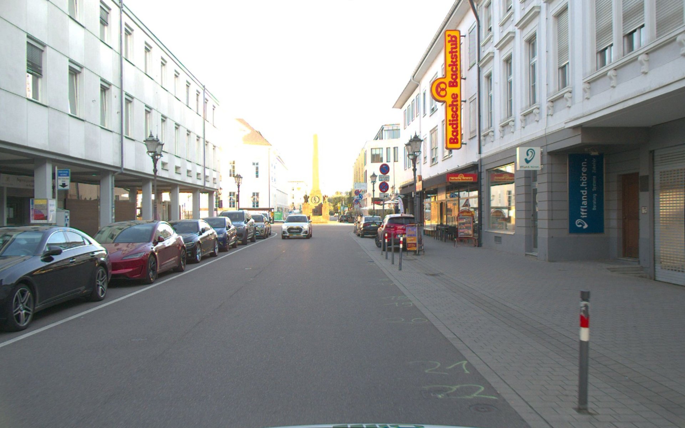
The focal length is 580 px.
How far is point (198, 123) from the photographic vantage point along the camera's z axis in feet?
149

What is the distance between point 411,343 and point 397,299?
3720mm

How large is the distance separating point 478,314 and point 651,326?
2.43 metres

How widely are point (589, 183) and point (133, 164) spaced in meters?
22.6

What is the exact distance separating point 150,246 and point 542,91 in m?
12.9

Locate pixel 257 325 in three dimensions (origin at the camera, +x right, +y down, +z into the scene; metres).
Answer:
(-1.26, 1.53, 8.03)

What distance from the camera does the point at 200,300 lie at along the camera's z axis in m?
10.5

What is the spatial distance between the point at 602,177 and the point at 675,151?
356 cm

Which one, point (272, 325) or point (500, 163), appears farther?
point (500, 163)

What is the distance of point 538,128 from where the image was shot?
19.1m

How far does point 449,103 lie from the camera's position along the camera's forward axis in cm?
2896

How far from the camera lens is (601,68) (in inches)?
592

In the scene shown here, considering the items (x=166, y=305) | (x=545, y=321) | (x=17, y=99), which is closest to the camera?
(x=545, y=321)

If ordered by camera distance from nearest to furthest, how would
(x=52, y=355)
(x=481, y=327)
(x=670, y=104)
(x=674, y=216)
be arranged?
(x=52, y=355) < (x=481, y=327) < (x=670, y=104) < (x=674, y=216)

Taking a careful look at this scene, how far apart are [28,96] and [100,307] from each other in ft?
42.6

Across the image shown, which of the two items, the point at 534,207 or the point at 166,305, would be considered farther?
the point at 534,207

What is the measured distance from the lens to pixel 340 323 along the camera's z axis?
324 inches

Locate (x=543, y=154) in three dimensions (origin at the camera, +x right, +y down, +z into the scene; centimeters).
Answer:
(631, -172, 1861)

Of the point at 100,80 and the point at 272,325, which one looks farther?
the point at 100,80

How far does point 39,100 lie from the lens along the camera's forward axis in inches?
836

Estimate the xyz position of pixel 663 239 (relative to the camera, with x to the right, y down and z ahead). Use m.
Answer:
(8.56, 0.74, 15.67)

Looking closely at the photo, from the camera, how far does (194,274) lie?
15.5 metres

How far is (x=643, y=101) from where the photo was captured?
40.2 ft
